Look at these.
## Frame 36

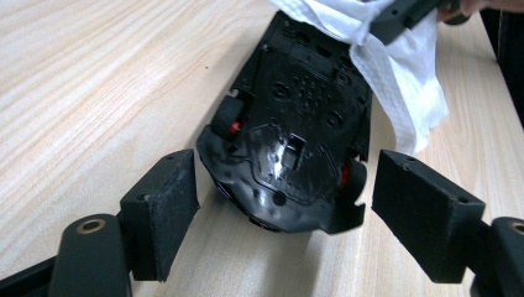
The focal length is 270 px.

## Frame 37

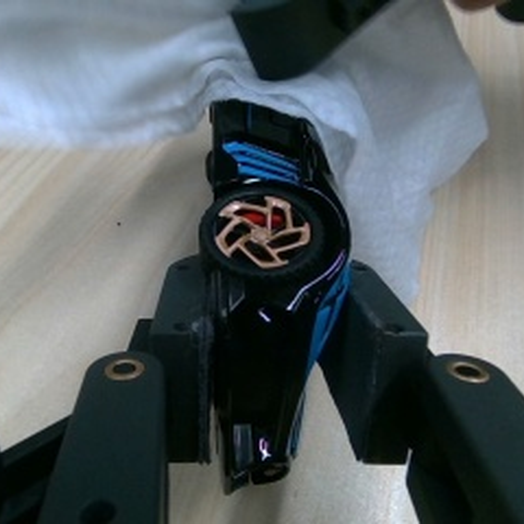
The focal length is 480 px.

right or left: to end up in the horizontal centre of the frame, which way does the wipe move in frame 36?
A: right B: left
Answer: B
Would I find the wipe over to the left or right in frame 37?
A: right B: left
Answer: B
